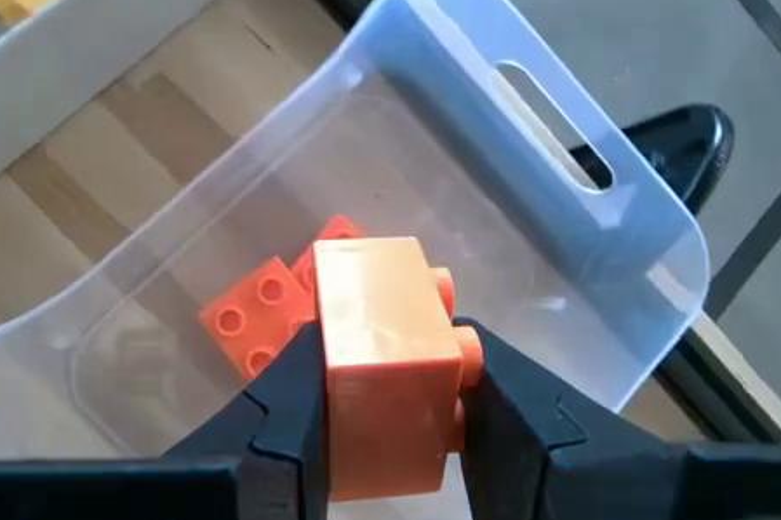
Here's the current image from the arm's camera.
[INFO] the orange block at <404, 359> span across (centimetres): 2.4
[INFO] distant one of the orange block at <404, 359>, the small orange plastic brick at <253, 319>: small orange plastic brick
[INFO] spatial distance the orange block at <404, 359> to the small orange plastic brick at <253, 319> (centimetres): 10.3
